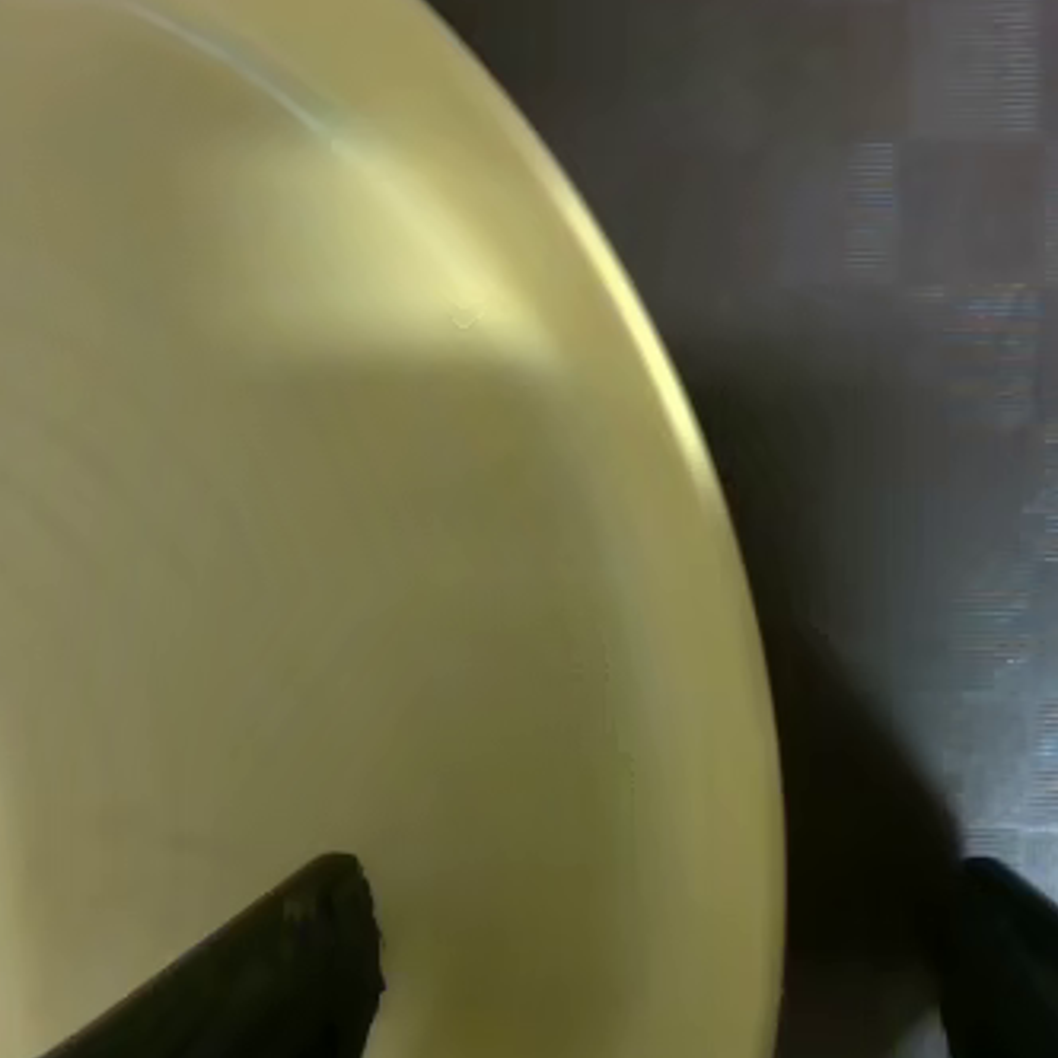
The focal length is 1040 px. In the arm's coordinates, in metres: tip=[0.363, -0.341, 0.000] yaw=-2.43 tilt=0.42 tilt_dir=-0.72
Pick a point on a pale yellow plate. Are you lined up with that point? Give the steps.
Pale yellow plate: pixel (180, 556)
Spot straight below the gripper: (635, 918)
Offset right in the image ≈ -0.043 m
Offset up in the image ≈ 0.033 m
Image right, in the arm's axes = (cos(yaw), sin(yaw)) = (cos(-2.43), sin(-2.43)) = (-0.757, -0.653)
Image up, in the arm's axes = (-sin(yaw), cos(yaw)) = (0.653, -0.757)
Move = offset right × image right + offset up × image up = -0.043 × (-0.757, -0.653) + 0.033 × (0.653, -0.757) = (0.054, 0.003) m
Goal = tip + move = (0.363, -0.341) + (0.054, 0.003) = (0.417, -0.338) m
Length of the move = √(0.054² + 0.003²) = 0.054 m
Lined up (within 0.02 m)? 0.054 ≥ 0.02, so no
